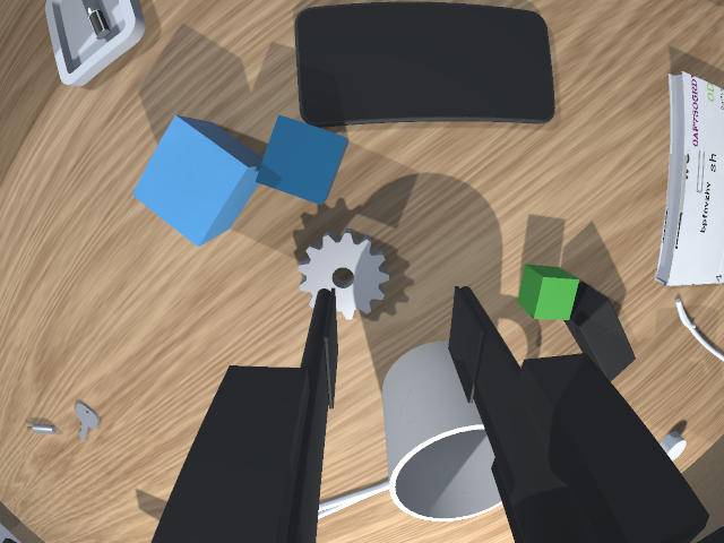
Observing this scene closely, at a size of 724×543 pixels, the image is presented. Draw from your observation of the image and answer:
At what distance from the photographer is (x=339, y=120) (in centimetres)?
18.8

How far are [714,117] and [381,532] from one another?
0.467 meters

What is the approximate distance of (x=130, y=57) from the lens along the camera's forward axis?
178mm

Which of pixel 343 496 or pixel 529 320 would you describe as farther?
pixel 343 496

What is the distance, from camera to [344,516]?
294 millimetres

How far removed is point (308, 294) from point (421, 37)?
166 millimetres

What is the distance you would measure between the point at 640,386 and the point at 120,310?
43.5 centimetres

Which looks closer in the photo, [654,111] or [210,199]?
[210,199]

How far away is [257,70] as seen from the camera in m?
0.186

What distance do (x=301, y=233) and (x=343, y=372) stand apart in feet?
0.321

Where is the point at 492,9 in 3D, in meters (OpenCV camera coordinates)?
(0.075, -0.151, 0.166)

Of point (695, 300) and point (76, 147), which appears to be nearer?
point (76, 147)

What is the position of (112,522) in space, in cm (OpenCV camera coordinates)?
(-32.4, 32.6, 32.3)

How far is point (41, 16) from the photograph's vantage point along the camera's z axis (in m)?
0.159

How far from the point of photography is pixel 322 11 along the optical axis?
0.168m

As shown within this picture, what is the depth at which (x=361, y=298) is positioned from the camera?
0.694 feet

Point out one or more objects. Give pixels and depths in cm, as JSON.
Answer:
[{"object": "block", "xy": [548, 292], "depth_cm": 19.8}, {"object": "cube", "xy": [302, 160], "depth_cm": 16.9}, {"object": "phone", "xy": [422, 63], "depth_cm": 17.8}, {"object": "box", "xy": [600, 332], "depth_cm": 19.7}, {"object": "mug", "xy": [428, 417], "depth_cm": 17.1}, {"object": "battery", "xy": [96, 18], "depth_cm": 15.6}]

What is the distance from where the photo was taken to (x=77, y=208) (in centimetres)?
20.7
